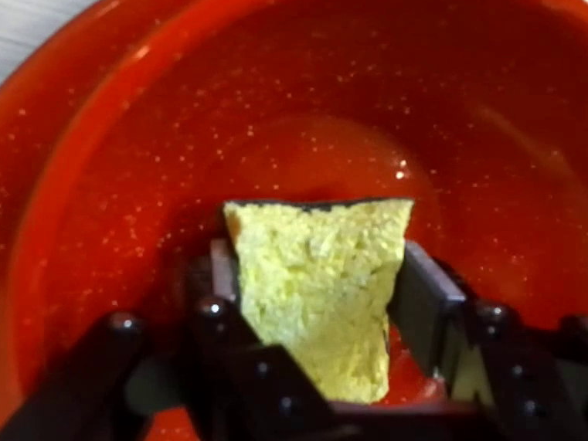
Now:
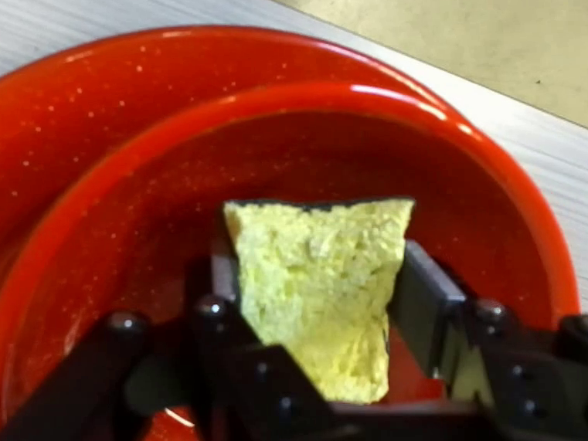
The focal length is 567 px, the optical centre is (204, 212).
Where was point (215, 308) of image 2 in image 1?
on the gripper
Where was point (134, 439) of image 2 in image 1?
on the gripper
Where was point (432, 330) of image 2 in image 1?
on the gripper
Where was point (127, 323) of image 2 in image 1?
on the gripper
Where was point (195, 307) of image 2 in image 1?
on the gripper
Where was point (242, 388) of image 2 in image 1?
on the gripper
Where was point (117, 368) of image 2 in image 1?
on the gripper
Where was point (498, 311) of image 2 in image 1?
on the gripper
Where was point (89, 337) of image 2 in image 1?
on the gripper
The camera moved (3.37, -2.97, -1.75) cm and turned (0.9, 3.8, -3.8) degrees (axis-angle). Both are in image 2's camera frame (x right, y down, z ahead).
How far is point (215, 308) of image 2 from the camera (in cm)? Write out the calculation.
Match in image 1: it moves with the camera, so can't triangulate
Depth by eye ≈ 12.5 cm
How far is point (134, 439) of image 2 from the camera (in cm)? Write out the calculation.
Match in image 1: it moves with the camera, so can't triangulate
Depth by eye ≈ 11.8 cm
